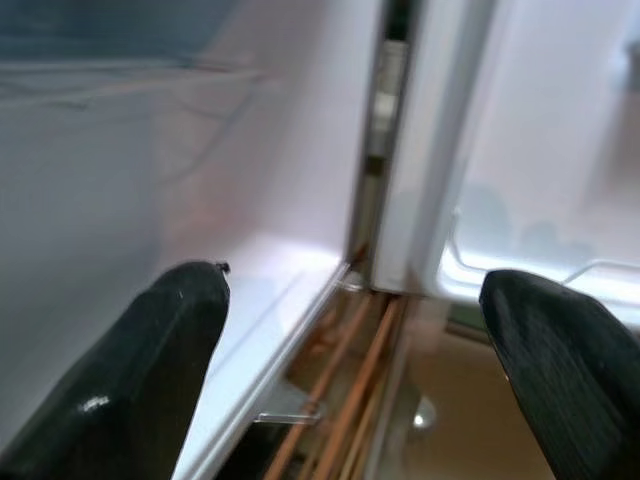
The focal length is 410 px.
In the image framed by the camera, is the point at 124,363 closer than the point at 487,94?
Yes

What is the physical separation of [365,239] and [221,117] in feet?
0.686

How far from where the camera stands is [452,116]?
14.25 inches

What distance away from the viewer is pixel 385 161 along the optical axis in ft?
1.368

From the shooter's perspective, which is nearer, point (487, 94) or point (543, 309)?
point (543, 309)

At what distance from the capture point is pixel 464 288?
1.325 feet

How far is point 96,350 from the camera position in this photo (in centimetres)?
6.2

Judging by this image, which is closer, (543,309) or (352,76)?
(543,309)

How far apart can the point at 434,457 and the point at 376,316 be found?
0.576 metres

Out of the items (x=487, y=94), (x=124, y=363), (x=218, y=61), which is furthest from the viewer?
(x=218, y=61)

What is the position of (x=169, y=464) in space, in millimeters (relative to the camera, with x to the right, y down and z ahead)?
(-28, 40, 72)

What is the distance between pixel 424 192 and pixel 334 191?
3.77 inches

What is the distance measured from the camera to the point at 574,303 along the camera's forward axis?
71 millimetres

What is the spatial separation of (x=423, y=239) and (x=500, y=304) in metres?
0.337

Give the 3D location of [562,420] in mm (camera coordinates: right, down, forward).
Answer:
(41, 31, 70)

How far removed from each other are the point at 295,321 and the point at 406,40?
279 mm

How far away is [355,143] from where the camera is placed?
0.409 metres

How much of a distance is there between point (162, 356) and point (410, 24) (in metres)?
0.374

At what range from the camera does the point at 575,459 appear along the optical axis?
6.8 cm

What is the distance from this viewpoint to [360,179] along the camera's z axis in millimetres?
429

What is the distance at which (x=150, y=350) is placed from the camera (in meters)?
0.062

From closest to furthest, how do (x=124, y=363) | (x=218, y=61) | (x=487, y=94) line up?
(x=124, y=363) → (x=487, y=94) → (x=218, y=61)

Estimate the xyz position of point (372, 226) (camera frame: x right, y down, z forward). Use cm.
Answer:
(5.2, -1.5, 45.4)
